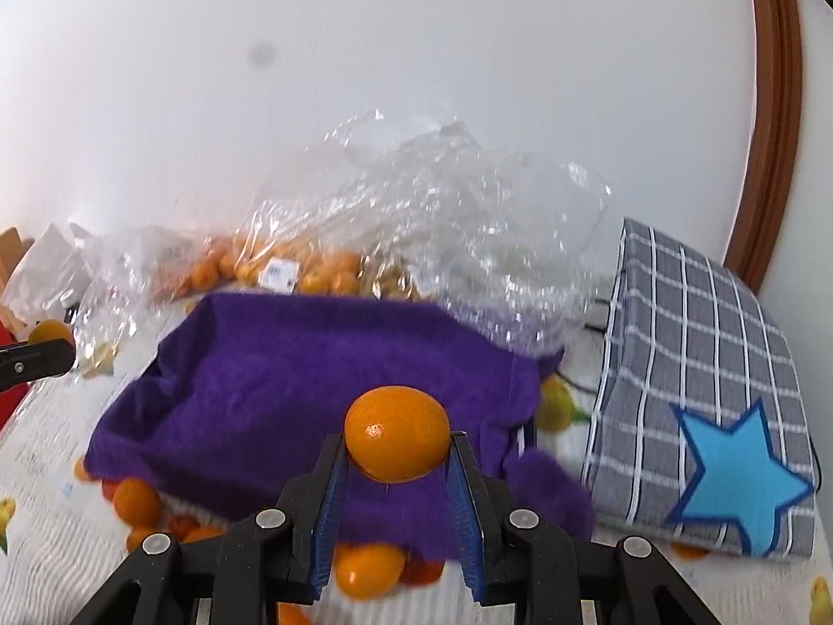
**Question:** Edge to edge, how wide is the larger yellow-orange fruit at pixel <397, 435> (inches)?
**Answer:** 1.3 inches wide.

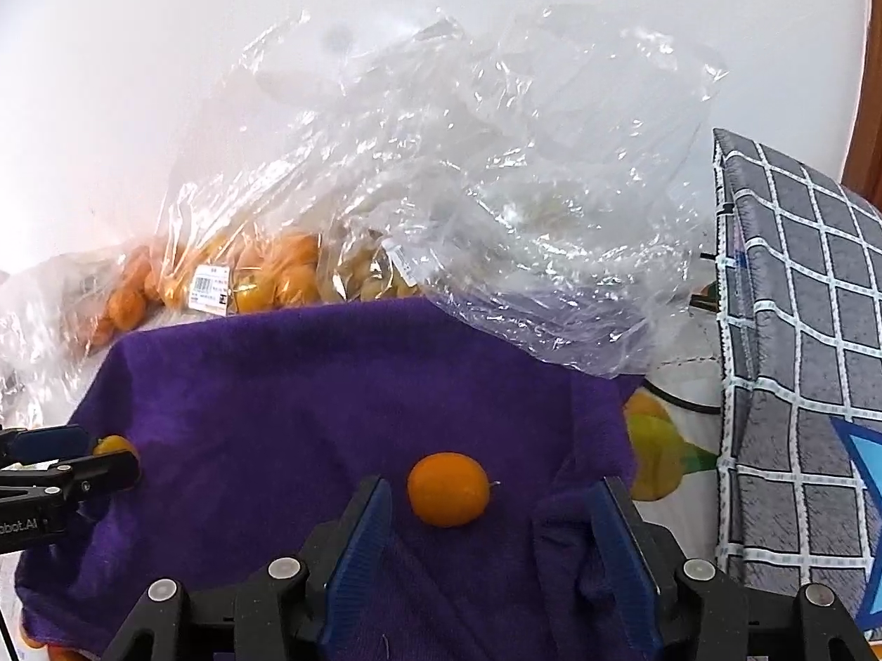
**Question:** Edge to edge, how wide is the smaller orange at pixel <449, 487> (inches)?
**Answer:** 1.3 inches wide.

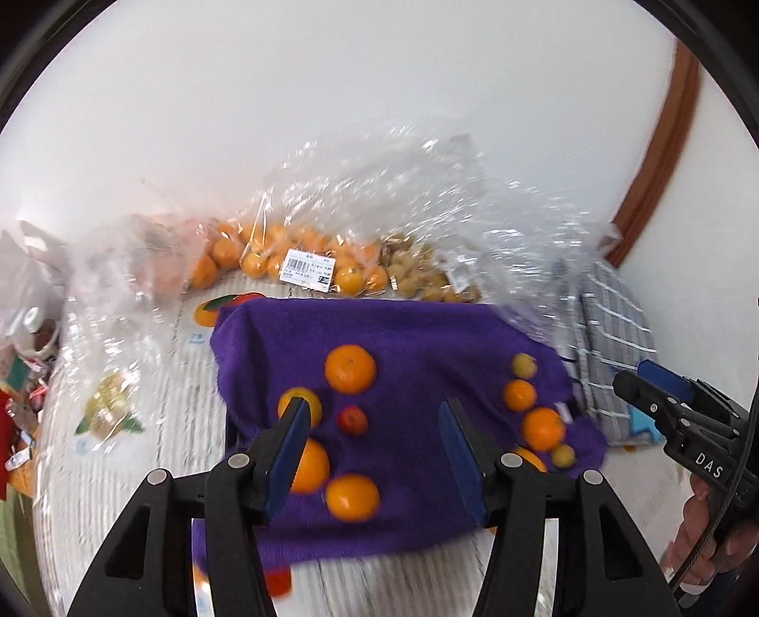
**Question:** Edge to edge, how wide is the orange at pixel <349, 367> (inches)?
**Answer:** 1.7 inches wide.

